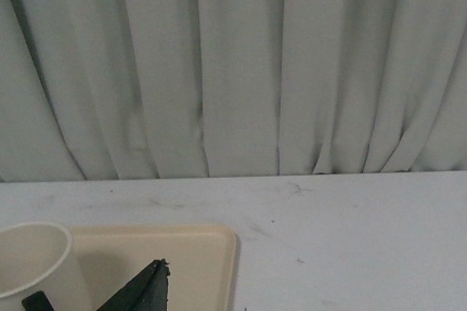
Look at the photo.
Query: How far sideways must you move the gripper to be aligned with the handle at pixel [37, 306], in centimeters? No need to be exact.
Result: 20cm to the left.
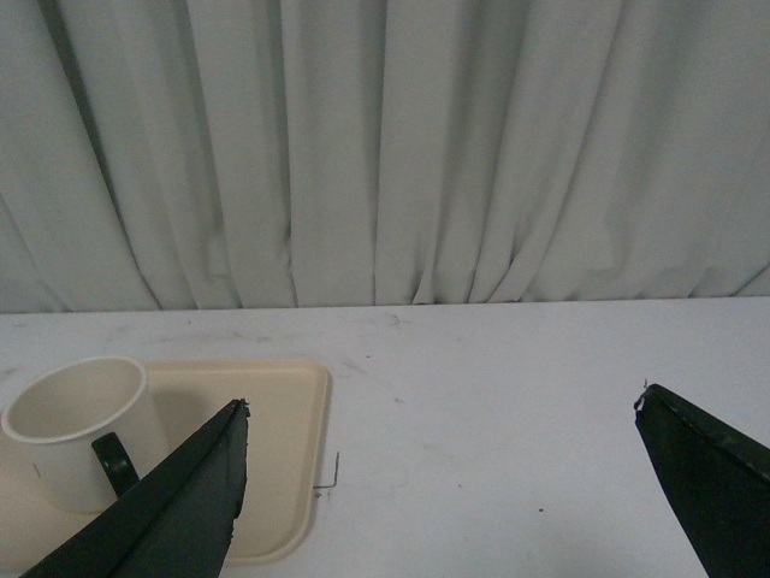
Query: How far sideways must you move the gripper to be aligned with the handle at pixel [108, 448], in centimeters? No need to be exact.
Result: 20cm to the left.
